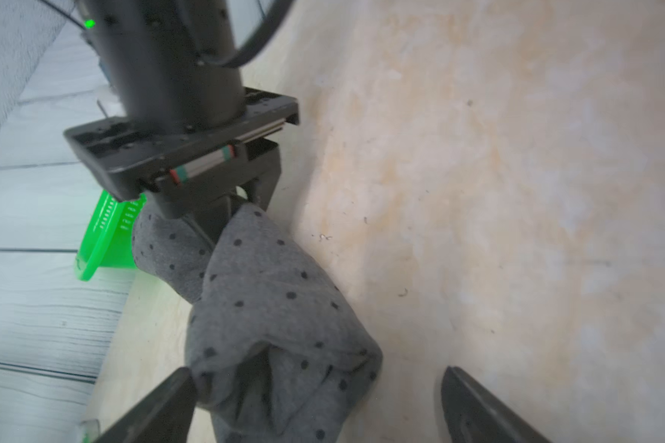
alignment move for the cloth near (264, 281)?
left by 2.0 cm, up by 1.7 cm

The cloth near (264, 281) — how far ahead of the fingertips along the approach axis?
approximately 2.7 cm

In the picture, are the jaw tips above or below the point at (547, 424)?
above

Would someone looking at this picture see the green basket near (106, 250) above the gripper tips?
yes

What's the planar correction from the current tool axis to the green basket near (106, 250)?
left by 22.9 cm, down by 6.4 cm

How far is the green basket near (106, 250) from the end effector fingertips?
approximately 29.8 cm

